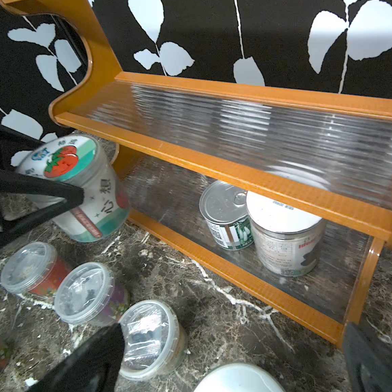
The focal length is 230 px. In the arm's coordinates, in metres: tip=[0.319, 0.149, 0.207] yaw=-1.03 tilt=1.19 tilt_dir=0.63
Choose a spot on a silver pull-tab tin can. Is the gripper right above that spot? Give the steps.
Silver pull-tab tin can: at (224, 221)
Spot straight below the gripper: (257, 371)
Offset right in the image ≈ -0.033 m
Offset up in the image ≈ 0.145 m
Image right, in the arm's axes = (cos(yaw), sin(yaw)) = (cos(-1.03), sin(-1.03)) = (0.515, -0.857)
Image up, in the arm's axes = (-sin(yaw), cos(yaw)) = (0.857, 0.515)
Move = offset right · image right + offset up · image up = -0.033 · (0.515, -0.857) + 0.145 · (0.857, 0.515) = (0.107, 0.103) m
New position = tip + move = (0.319, 0.149) + (0.107, 0.103) = (0.426, 0.252) m
Length of the move = √(0.107² + 0.103²) = 0.149 m
Lined up (within 0.02 m)? 0.149 ≥ 0.02, so no
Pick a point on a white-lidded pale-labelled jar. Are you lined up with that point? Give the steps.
White-lidded pale-labelled jar: at (284, 239)
Spot straight below the gripper: (257, 371)
Offset right in the image ≈ 0.033 m
Offset up in the image ≈ 0.097 m
Image right, in the arm's axes = (cos(yaw), sin(yaw)) = (cos(-1.03), sin(-1.03)) = (0.515, -0.857)
Image up, in the arm's axes = (-sin(yaw), cos(yaw)) = (0.857, 0.515)
Move = offset right · image right + offset up · image up = 0.033 · (0.515, -0.857) + 0.097 · (0.857, 0.515) = (0.100, 0.022) m
New position = tip + move = (0.319, 0.149) + (0.100, 0.022) = (0.419, 0.171) m
Length of the move = √(0.100² + 0.022²) = 0.102 m
Lined up (within 0.02 m)? 0.102 ≥ 0.02, so no
